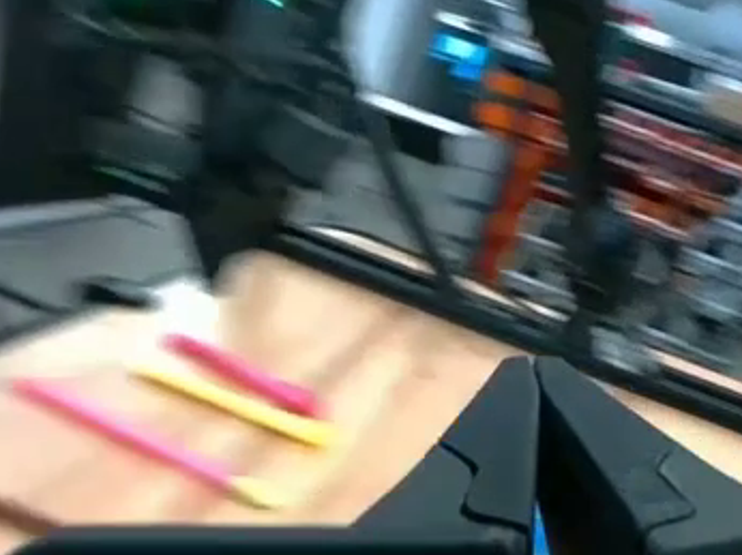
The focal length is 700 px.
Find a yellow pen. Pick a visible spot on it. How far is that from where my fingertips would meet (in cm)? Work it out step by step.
Where the fingertips would meet: at (529, 383), depth ≈ 10.9 cm
Yellow pen: at (303, 429), depth ≈ 45.1 cm
Ahead = object depth - fingertip depth = 45.1 - 10.9 = 34.2 cm
Right of the fingertips ≈ -11.3 cm
Down from the fingertips ≈ 8.8 cm
Straight-line distance = √(ahead² + right² + down²) = √(34.2² + (-11.3)² + 8.8²) = 37.1 cm
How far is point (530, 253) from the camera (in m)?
2.475
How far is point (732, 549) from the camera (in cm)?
4.2
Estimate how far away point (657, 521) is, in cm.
5.8
